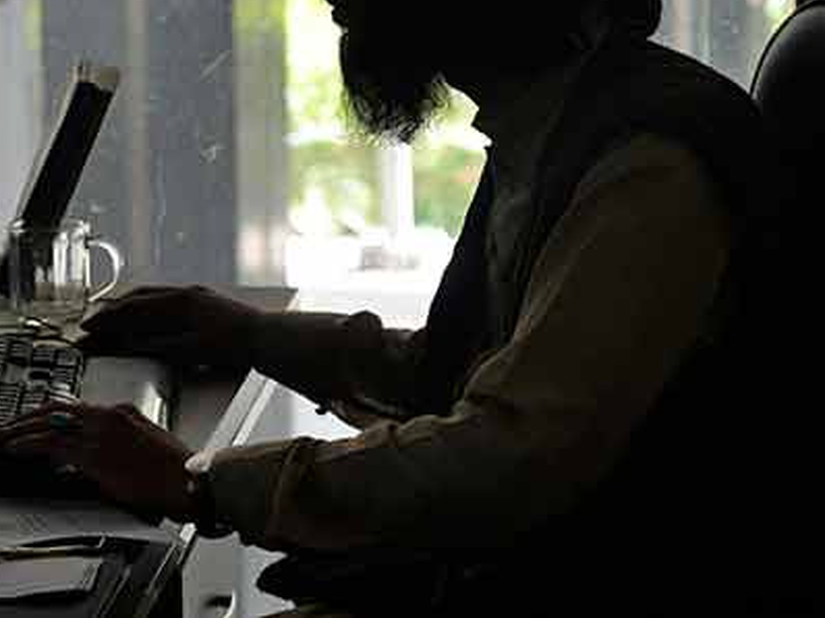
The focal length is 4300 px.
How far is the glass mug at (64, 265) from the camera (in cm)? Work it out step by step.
Endpoints: (6, 270), (123, 270)
Actual size ≈ 10.9 cm
Size in pixels = 123 − 6 = 117 px
Distance = focal length × actual size ÷ size in pixels = 4300 × 10.9 ÷ 117 = 400.6 cm
